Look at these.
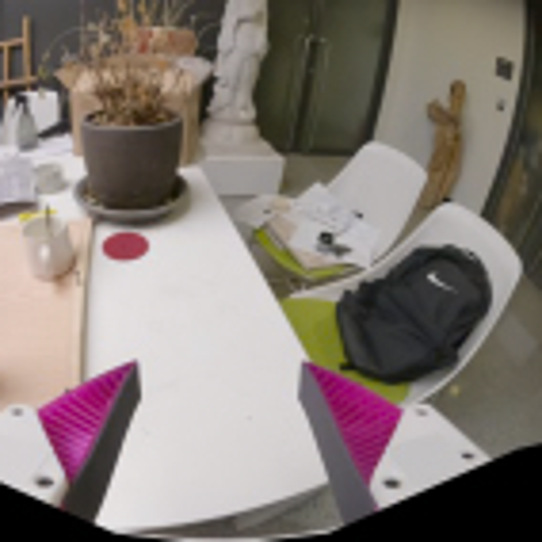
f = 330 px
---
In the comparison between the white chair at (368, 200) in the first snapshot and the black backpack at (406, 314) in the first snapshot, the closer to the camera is the black backpack.
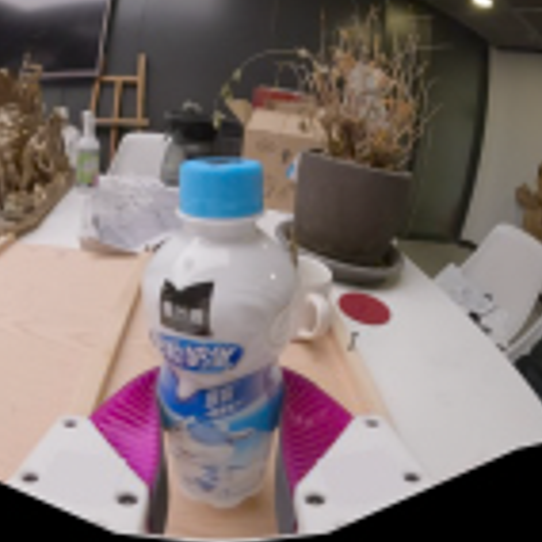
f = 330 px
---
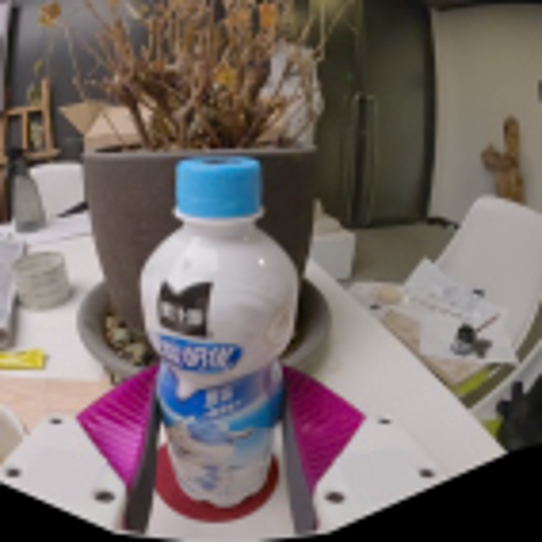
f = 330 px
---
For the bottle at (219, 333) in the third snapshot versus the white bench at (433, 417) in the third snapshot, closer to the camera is the bottle.
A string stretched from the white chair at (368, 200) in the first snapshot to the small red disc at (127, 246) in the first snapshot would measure 106 centimetres.
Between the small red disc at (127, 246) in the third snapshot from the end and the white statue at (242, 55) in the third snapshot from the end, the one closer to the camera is the small red disc.
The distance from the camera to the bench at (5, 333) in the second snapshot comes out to 29 centimetres.
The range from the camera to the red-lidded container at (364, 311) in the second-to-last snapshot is 51 centimetres.
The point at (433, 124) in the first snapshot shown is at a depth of 311 centimetres.
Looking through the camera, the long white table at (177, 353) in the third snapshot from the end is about 44 centimetres away.
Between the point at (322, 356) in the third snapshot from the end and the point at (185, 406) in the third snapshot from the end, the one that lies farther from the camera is the point at (322, 356) in the third snapshot from the end.
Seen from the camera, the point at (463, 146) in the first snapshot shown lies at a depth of 284 centimetres.
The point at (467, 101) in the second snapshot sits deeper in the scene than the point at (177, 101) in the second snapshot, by 76 centimetres.
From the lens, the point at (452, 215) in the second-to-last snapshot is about 361 centimetres away.
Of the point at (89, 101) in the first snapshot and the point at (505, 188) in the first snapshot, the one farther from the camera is the point at (505, 188) in the first snapshot.
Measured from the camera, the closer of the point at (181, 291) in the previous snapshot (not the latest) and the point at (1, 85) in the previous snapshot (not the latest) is the point at (181, 291) in the previous snapshot (not the latest).
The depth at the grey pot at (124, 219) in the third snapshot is 23 centimetres.
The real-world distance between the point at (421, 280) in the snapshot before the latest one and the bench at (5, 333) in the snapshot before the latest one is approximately 73 centimetres.
